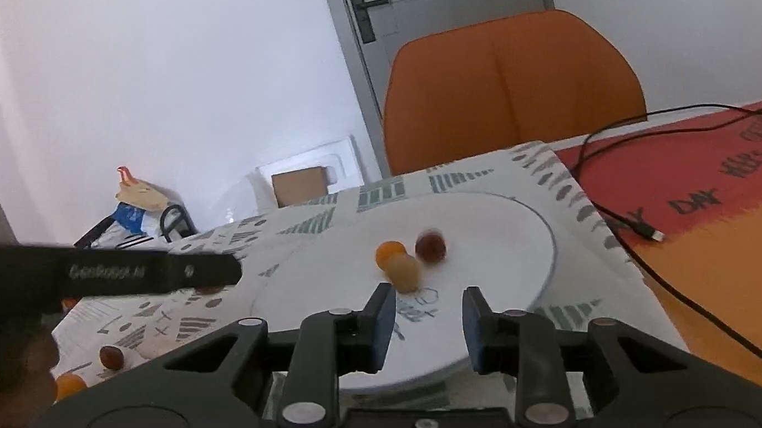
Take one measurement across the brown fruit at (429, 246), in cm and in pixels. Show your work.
Physical size ≈ 2.6 cm
Endpoints: (425, 232), (435, 264)
Apparent size = √((435 − 425)² + (264 − 232)²) = 34 px
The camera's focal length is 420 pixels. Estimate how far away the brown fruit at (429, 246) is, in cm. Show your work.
Distance from the camera = focal length × physical size / apparent size = 420 × 2.6 / 34 = 32.1 cm
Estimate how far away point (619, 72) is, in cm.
66.6
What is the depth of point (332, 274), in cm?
32.1
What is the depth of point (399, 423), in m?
0.06
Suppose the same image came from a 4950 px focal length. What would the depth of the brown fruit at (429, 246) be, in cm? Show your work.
Distance from the camera = focal length × physical size / apparent size = 4950 × 2.6 / 34 = 378.5 cm
